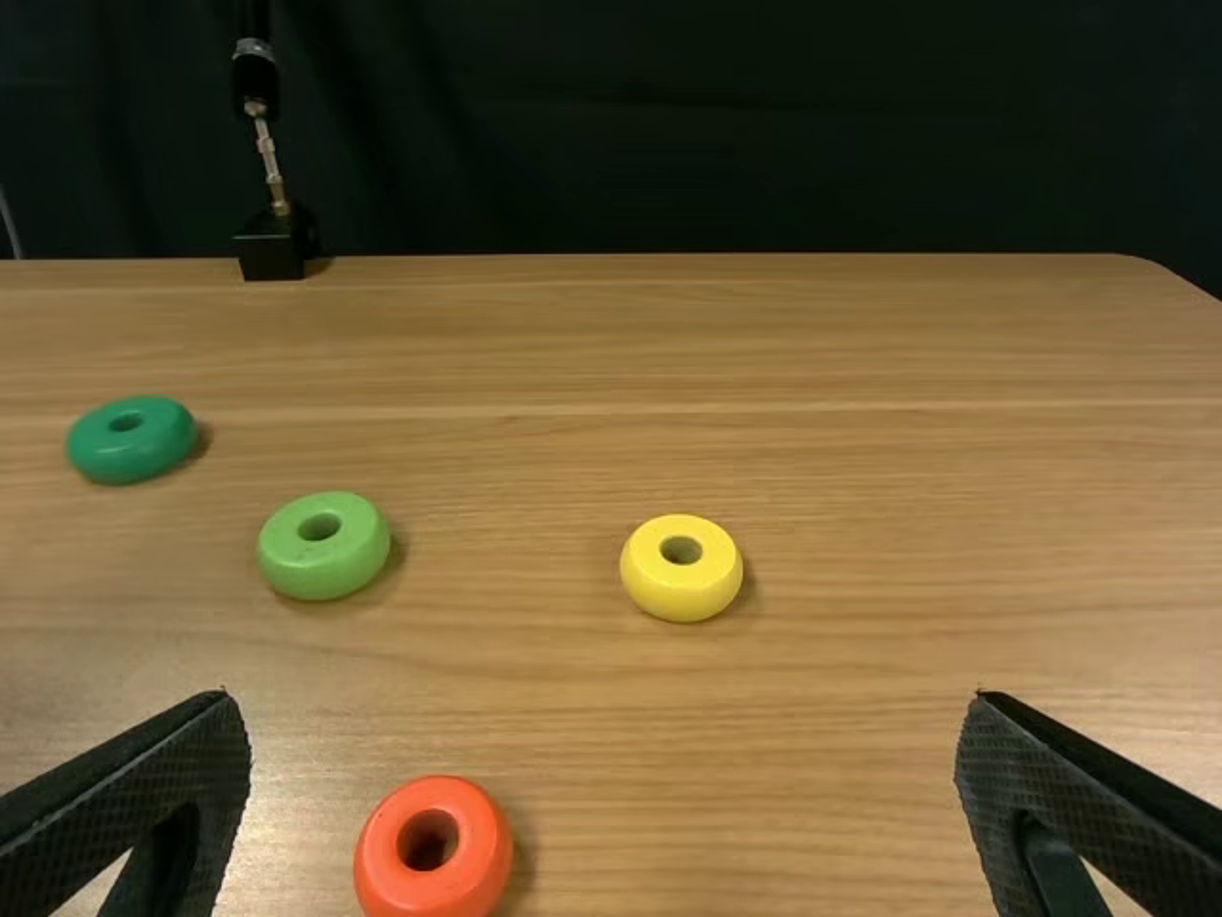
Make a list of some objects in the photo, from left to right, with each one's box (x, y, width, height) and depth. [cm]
1. dark green ring: [67, 395, 132, 90]; 35.9 cm
2. light green ring: [258, 491, 133, 111]; 29.8 cm
3. red ring: [353, 776, 161, 141]; 19.6 cm
4. yellow ring: [621, 514, 122, 109]; 28.9 cm

